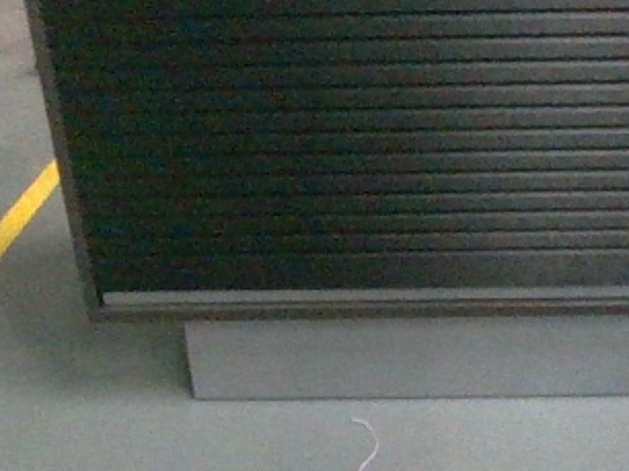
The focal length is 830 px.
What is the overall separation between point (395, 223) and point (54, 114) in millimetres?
364

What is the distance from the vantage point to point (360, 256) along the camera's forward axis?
89.7 centimetres

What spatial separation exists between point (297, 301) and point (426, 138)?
0.752ft

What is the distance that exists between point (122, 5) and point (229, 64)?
0.366 feet

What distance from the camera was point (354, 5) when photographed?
0.794m

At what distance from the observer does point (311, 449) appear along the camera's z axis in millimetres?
943

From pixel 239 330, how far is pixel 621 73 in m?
0.512

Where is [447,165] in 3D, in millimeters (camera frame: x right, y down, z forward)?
(135, -70, 851)

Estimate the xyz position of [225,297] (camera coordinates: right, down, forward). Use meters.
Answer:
(-0.099, 0.070, 0.926)

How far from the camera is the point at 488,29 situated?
0.797 meters

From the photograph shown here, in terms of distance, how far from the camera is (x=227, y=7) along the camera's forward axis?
2.623ft

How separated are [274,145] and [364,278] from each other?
176 mm

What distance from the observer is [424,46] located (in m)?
0.806

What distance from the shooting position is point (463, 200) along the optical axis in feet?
2.838

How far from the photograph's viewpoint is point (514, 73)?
812 mm

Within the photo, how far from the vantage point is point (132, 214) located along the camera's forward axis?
89.7 cm

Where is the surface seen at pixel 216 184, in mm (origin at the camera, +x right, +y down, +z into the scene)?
(-101, -52, 874)

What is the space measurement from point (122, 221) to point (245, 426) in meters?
0.287
